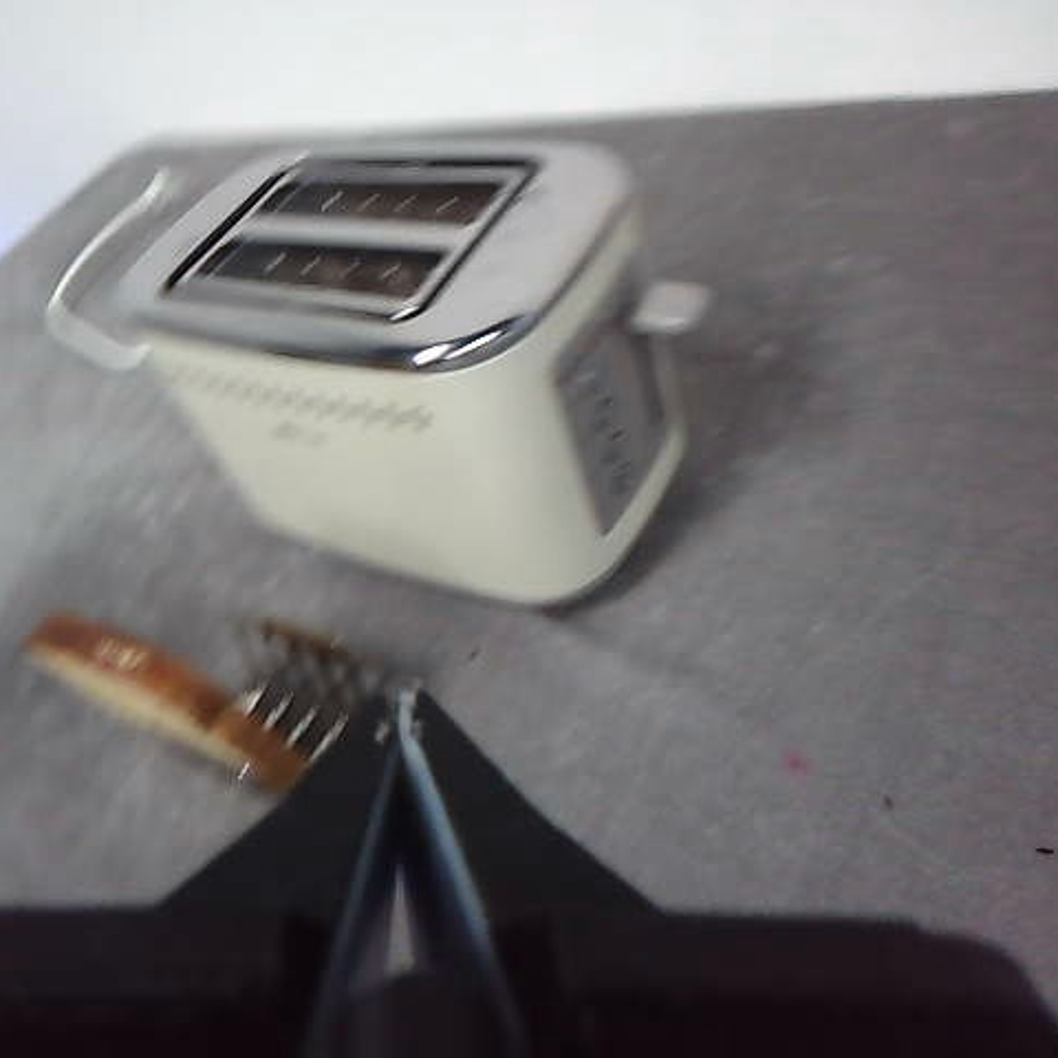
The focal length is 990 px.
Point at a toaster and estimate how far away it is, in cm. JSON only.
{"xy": [406, 336], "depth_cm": 38.9}
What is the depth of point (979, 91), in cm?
67.9
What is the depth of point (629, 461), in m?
0.464
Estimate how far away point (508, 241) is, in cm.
40.7
